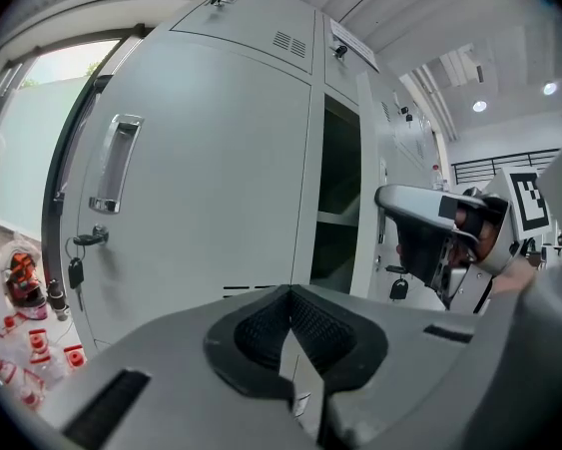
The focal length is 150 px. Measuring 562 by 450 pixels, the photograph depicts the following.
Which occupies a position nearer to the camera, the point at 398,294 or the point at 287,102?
the point at 398,294

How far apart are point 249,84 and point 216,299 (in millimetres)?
274

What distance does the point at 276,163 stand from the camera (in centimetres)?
17.7

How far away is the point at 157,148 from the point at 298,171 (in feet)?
0.555

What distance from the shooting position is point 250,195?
6.54 inches

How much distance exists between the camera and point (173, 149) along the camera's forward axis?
0.418ft

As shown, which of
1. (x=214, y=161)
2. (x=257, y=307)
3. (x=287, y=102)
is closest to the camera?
(x=257, y=307)

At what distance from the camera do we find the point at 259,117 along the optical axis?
0.536ft

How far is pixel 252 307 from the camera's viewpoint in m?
0.073

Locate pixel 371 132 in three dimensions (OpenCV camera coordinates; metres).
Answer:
(0.107, -0.108, 0.140)

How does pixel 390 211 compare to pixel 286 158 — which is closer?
pixel 390 211

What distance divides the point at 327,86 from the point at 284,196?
0.240m

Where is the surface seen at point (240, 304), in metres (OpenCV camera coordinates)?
(-0.022, 0.043, 0.076)

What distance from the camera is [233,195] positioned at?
0.518ft

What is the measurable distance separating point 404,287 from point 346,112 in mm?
326

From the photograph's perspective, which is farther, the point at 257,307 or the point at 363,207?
the point at 363,207

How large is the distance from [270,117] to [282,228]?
0.148m

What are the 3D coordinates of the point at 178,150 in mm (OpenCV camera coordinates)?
(-108, -76, 130)

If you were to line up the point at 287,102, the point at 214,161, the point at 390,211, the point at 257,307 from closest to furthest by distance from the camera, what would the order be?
the point at 257,307 → the point at 390,211 → the point at 214,161 → the point at 287,102

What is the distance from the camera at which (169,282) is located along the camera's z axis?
5.25 inches

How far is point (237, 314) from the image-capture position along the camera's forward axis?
64 mm

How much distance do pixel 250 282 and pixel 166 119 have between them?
0.209 m

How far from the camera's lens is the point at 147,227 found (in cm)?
12.3
